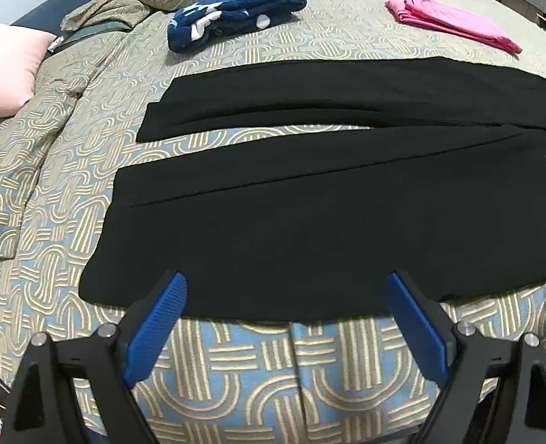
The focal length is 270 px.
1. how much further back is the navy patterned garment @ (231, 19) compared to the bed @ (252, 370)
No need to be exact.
around 232 millimetres
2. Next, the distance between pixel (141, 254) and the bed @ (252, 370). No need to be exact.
around 116 millimetres
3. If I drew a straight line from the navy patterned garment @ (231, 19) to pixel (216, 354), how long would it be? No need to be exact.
around 494 millimetres
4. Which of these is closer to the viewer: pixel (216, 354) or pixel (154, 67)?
pixel (216, 354)
